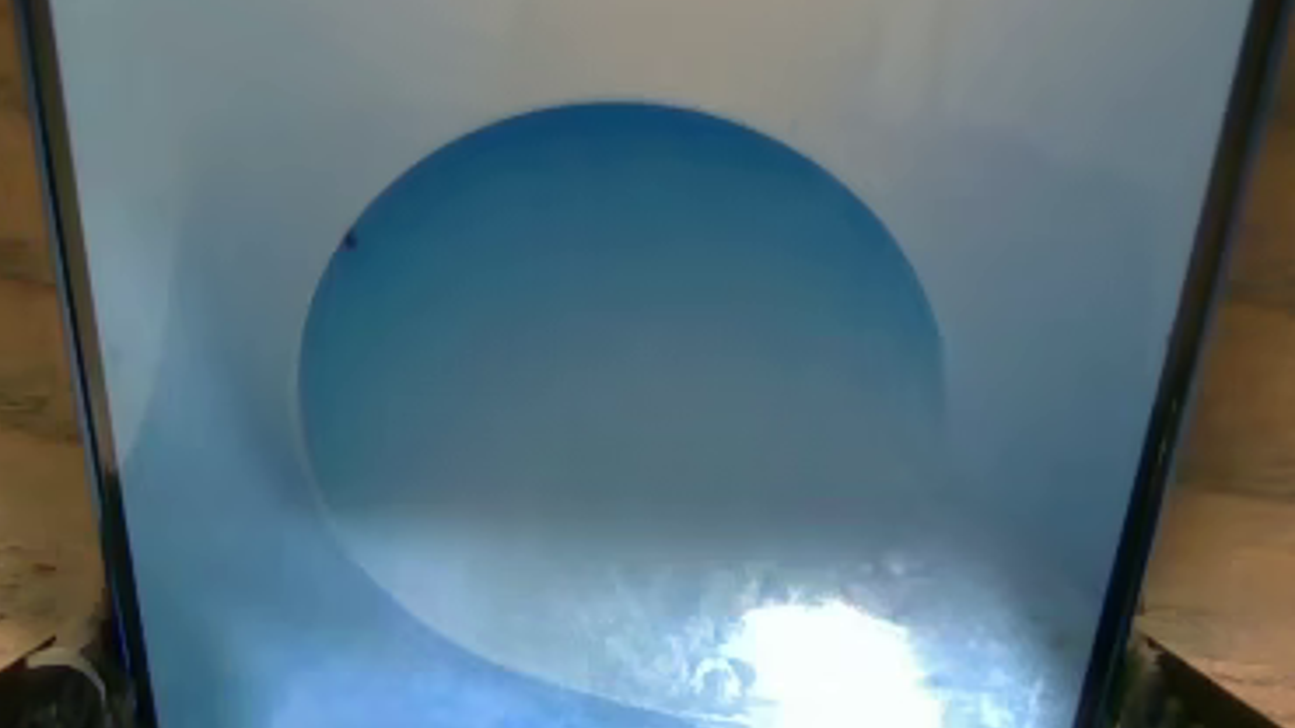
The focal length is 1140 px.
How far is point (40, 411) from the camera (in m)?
0.087
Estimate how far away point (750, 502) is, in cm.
7.9
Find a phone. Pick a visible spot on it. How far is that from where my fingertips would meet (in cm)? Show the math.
Where the fingertips would meet: pixel (613, 697), depth: about 9.5 cm
Phone: pixel (652, 19), depth: about 6.7 cm
Forward = object depth - fingertip depth = 6.7 - 9.5 = -2.8 cm
Right of the fingertips: about 0.3 cm
Down from the fingertips: about -5.0 cm
Straight-line distance = sqrt(forward^2 + right^2 + down^2) = sqrt((-2.8)^2 + 0.3^2 + (-5.0)^2) = 5.7 cm
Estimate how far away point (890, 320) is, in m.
0.075
